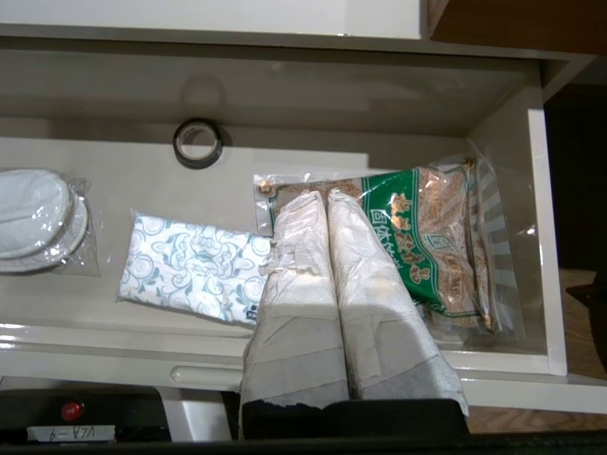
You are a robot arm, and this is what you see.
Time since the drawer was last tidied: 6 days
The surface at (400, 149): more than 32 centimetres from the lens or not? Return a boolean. True
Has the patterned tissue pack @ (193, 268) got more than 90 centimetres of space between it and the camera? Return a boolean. False
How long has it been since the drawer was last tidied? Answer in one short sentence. It has been 6 days since the drawer was last tidied.
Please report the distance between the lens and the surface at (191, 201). 52.2 centimetres
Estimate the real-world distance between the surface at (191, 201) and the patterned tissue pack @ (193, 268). 10.3 centimetres
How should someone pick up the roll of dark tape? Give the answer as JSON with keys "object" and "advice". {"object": "roll of dark tape", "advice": "Grip it gently by the ring, then lift it straight up without hitting the drawer walls."}
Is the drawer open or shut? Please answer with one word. Open
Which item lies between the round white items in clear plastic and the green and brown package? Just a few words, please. The blue-and-white patterned packet
